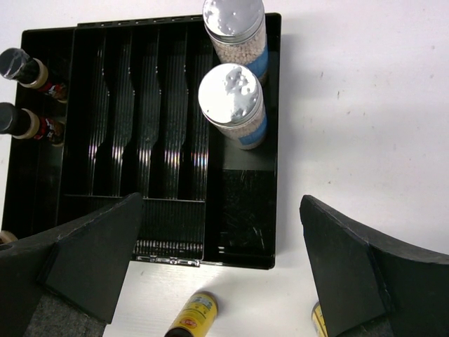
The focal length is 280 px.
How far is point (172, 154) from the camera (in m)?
0.403
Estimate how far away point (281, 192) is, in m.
0.382
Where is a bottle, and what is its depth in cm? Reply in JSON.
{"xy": [21, 68], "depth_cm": 33.7}
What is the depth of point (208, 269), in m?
0.389
